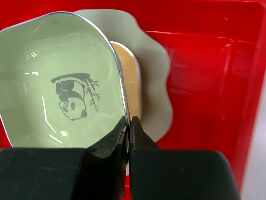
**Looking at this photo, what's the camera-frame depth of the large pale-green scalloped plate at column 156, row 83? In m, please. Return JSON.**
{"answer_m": 0.199}

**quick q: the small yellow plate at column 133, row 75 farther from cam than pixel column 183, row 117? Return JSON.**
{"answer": false}

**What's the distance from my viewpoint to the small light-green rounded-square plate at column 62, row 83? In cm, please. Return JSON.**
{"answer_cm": 18.4}

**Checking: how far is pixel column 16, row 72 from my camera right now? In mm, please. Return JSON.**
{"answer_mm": 186}

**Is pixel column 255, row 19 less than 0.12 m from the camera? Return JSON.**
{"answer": false}

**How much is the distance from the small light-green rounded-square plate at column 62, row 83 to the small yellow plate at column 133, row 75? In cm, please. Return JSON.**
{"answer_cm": 8.2}

